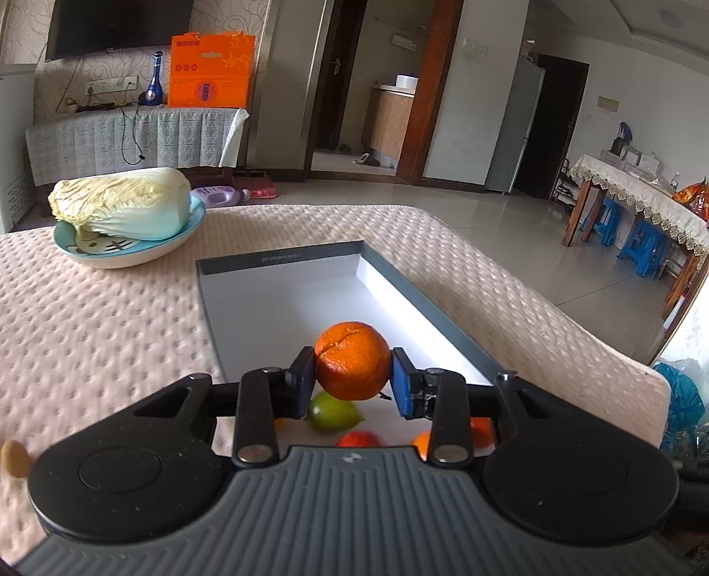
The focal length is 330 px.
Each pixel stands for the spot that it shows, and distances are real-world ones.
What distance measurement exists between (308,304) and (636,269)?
359.2 centimetres

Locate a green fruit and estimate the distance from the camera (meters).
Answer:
(333, 412), 0.183 meters

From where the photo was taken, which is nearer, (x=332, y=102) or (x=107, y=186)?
(x=107, y=186)

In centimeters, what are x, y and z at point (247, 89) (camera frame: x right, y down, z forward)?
(-50.4, -90.1, 134.4)

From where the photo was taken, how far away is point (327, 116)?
3.138 m

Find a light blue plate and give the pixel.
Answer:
[133,255]

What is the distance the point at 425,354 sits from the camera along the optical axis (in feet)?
0.895

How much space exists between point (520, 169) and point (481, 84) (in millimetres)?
1633

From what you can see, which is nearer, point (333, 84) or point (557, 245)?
point (557, 245)

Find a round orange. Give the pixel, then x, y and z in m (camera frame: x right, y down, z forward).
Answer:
(353, 360), at (0.000, 0.033, 0.129)

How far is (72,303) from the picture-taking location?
231 mm

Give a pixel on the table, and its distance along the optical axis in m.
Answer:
(111, 332), 0.220 m

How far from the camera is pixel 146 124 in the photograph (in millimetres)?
1217

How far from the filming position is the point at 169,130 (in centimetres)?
128.9

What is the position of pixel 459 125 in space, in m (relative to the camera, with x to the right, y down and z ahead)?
(0.901, -1.288, 2.489)

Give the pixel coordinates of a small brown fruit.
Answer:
(11,459)

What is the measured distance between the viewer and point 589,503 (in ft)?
0.127

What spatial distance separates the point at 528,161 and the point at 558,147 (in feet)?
1.499

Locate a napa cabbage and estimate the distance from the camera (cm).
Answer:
(120, 204), 28.9 cm

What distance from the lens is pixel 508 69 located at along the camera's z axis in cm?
229.6

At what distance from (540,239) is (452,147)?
3.503ft

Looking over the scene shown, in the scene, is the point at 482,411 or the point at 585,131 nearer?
the point at 482,411

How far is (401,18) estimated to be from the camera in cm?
274.0
